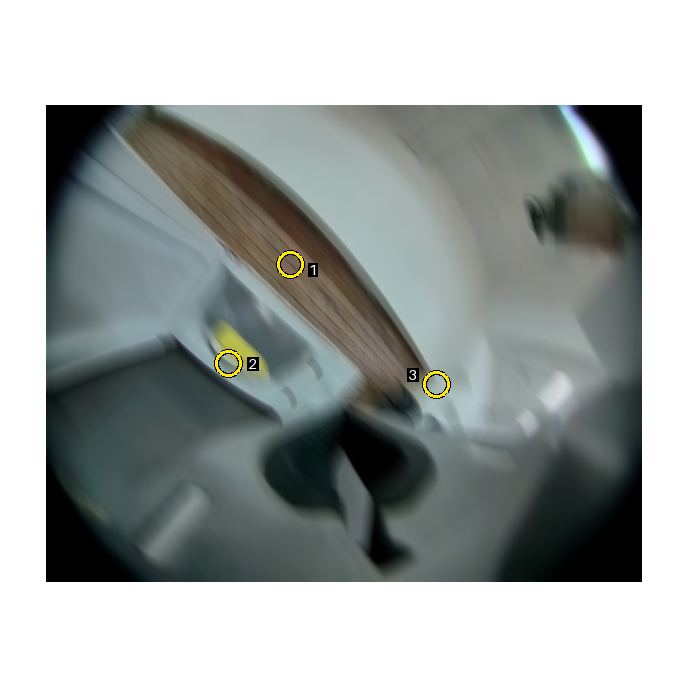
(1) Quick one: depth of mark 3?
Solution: It's about 117.2 cm away.
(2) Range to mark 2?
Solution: Looks like 26.9 cm.
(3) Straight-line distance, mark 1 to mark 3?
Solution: Looks like 151.5 cm.
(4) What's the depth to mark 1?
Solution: I'd say 66.6 cm.
